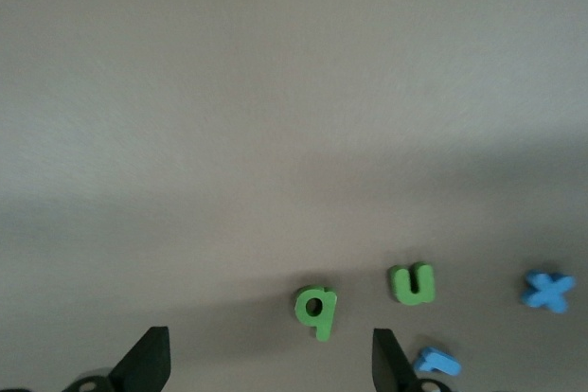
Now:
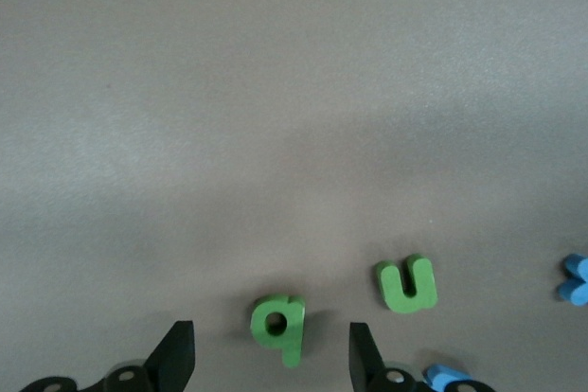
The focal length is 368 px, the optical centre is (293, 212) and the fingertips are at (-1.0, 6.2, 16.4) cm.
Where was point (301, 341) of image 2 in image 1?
[332, 322]
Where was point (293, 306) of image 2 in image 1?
[328, 294]
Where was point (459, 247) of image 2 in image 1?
[453, 258]
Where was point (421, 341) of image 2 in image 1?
[420, 328]
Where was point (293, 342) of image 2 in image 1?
[325, 322]
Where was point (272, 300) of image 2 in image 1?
[312, 289]
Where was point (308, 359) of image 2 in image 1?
[334, 336]
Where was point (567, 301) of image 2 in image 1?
[526, 304]
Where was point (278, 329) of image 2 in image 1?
[315, 311]
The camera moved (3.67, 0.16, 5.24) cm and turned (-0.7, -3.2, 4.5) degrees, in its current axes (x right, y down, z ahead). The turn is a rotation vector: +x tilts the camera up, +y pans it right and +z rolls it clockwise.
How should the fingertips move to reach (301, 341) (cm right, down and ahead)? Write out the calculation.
Same point in image 1: (332, 322)
Lens distortion: small
With the camera's turn undone = (332, 322) rotated by (0.7, 3.2, -4.5) degrees = (361, 314)
Parallax in x = 361 − 301 = 60 px
Pixels from centre = 361 − 293 = 68 px
Depth = (focal length × move right − pixels from centre × move ahead) ÷ parallax = (368 × 3.67 − 68 × 5.24) ÷ 60 = (1350.56 − 356.32) ÷ 60 = 994.24 ÷ 60 = 16.6 cm
Right of the camera = (x − centre x) × depth ÷ focal length = (301 − 293) × 16.6 ÷ 368 = 0.4 cm
Down from the camera = (y − centre y) × depth ÷ focal length = (341 − 212) × 16.6 ÷ 368 = 5.8 cm
Offset = (right, down, depth) − fingertips = (0.4, 5.8, 16.6) − (-1.0, 6.2, 16.4) = (1.4, -0.4, 0.2) cm
Would the fingertips close on that exact spot? yes
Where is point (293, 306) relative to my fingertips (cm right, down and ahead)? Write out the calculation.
Same point in image 1: (328, 294)
Lens distortion: small
With the camera's turn undone = (328, 294) rotated by (0.7, 3.2, -4.5) degrees = (355, 286)
Parallax in x = 355 − 293 = 62 px
Pixels from centre = 355 − 293 = 62 px
Depth = (focal length × move right − pixels from centre × move ahead) ÷ parallax = (368 × 3.67 − 62 × 5.24) ÷ 62 = (1350.56 − 324.88) ÷ 62 = 1025.68 ÷ 62 = 16.5 cm
Right of the camera = (x − centre x) × depth ÷ focal length = (293 − 293) × 16.5 ÷ 368 = 0.0 cm
Down from the camera = (y − centre y) × depth ÷ focal length = (306 − 212) × 16.5 ÷ 368 = 4.2 cm
Offset = (right, down, depth) − fingertips = (0.0, 4.2, 16.5) − (-1.0, 6.2, 16.4) = (1.0, -2.0, 0.1) cm
Would the fingertips close on that exact spot? no
